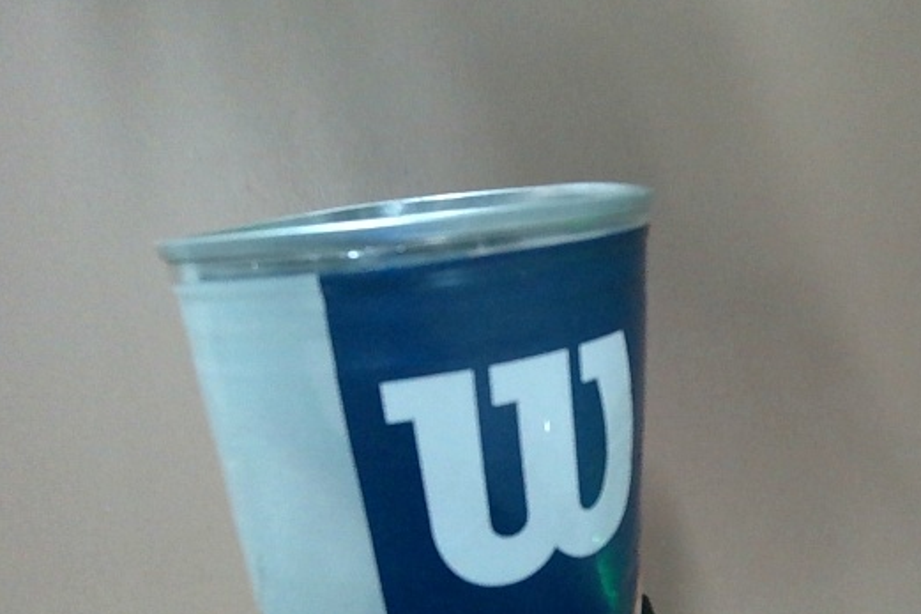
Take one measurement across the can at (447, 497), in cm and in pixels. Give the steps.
Real size ≈ 5.3 cm
Edges: (230, 502), (637, 493)
Size in the image = √((637 - 230)² + (502 - 493)²) = 407 px
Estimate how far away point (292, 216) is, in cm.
30.9
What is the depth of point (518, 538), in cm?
8.5
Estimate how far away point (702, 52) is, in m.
0.332
